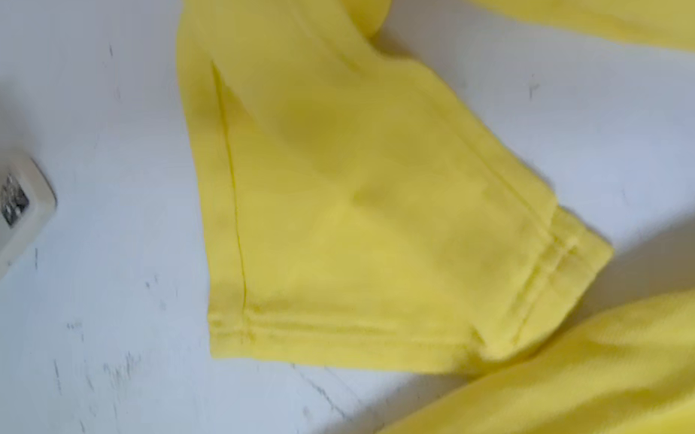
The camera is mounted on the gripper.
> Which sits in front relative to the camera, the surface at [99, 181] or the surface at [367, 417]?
the surface at [367, 417]
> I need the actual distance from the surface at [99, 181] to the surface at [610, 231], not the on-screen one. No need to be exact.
10 in
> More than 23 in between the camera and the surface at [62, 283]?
no
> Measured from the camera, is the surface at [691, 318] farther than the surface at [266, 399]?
no
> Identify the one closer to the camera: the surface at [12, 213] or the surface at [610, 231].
the surface at [610, 231]
